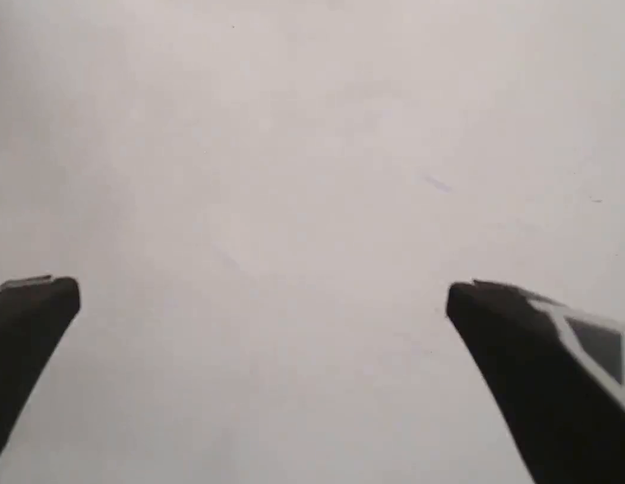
camera depth of the spot at pixel column 543, row 220 (centimetres): 22.6
the spot at pixel column 0, row 91 observed depth (centimetres): 20.8
estimated depth of the spot at pixel column 499, row 201 (centimetres): 22.4
